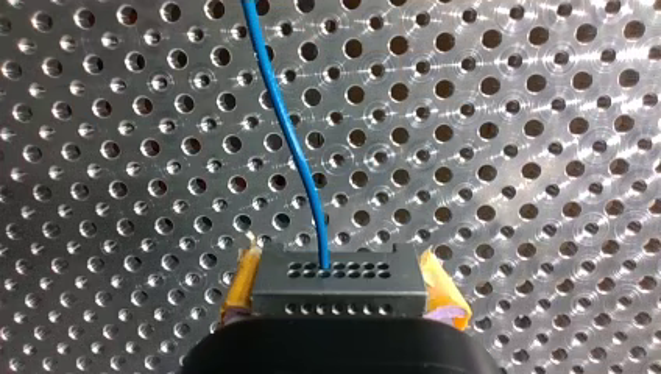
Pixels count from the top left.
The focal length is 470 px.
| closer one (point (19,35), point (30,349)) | point (19,35) |
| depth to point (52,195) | 9.4 inches |
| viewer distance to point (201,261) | 9.6 inches |
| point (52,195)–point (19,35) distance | 3.0 inches |
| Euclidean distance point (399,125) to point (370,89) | 0.8 inches |
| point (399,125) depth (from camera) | 8.6 inches |
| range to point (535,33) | 8.1 inches |
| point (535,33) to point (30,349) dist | 12.3 inches |
